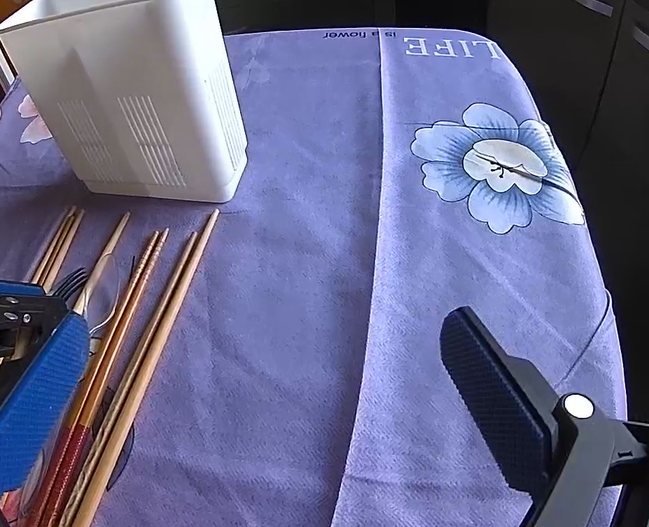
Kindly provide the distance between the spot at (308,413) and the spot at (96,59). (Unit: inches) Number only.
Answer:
9
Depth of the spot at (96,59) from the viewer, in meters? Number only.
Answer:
0.20
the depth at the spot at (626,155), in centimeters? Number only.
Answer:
56
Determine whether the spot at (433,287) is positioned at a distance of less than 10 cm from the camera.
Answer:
Nope.
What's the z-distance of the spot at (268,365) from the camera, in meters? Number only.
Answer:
0.23
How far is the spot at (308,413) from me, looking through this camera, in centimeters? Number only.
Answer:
21
